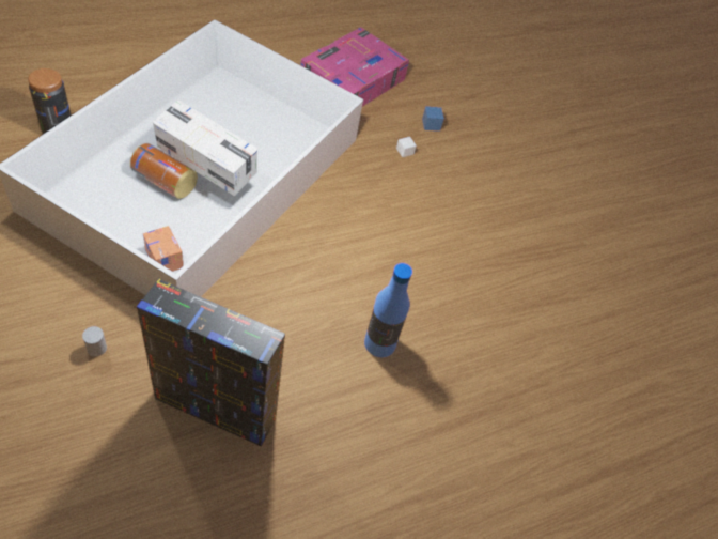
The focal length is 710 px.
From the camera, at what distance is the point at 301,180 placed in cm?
147.1

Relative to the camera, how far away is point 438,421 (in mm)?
1246

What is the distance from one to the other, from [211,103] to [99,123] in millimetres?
269

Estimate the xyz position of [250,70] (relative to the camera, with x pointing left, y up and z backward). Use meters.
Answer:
(0.251, 0.463, -1.663)

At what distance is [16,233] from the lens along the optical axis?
4.454 ft

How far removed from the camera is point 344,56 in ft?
5.618

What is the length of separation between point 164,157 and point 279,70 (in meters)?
0.357

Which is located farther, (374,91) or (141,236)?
(374,91)

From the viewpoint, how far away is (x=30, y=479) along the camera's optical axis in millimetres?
1099

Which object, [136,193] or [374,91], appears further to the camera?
[374,91]

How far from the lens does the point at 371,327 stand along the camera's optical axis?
125.8 cm

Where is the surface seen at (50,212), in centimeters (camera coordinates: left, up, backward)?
(54.9, 10.2, -129.7)

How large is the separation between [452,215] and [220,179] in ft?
1.634

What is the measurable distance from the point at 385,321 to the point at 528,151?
71.7 cm

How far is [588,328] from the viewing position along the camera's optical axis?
1411mm

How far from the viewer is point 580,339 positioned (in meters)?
1.393

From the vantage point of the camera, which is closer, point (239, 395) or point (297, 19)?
point (239, 395)
